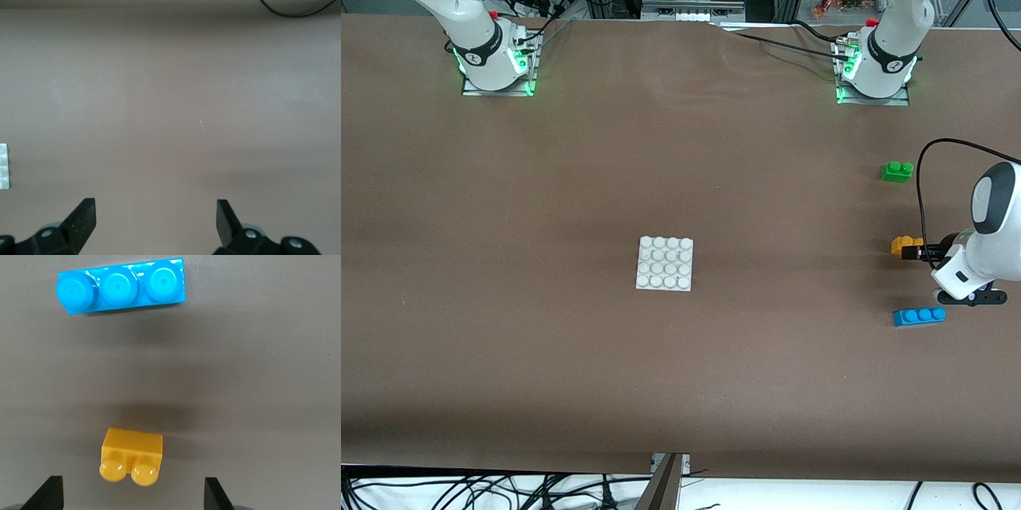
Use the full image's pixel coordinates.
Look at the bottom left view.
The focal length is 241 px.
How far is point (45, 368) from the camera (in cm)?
25.0
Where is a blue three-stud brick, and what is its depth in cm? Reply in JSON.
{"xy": [121, 285], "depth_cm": 17.0}
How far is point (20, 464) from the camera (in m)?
0.303
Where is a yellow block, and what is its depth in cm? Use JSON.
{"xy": [132, 453], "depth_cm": 24.3}
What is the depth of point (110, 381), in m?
0.253
